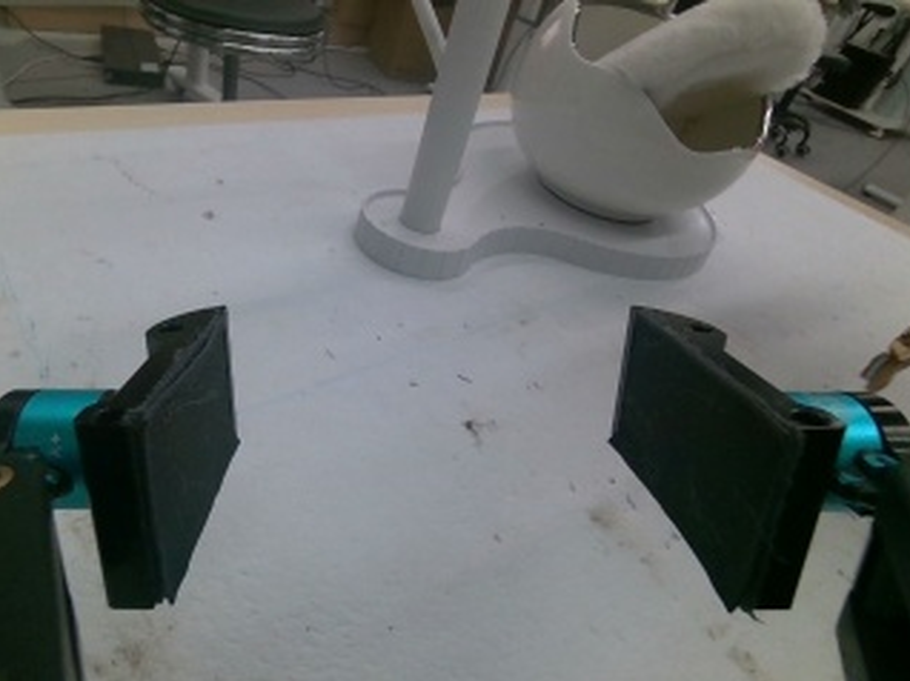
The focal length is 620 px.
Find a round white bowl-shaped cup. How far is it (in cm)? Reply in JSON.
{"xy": [605, 150], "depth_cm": 30.3}
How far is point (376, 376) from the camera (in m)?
0.23
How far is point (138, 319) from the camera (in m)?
0.22
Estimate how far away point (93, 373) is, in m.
0.20
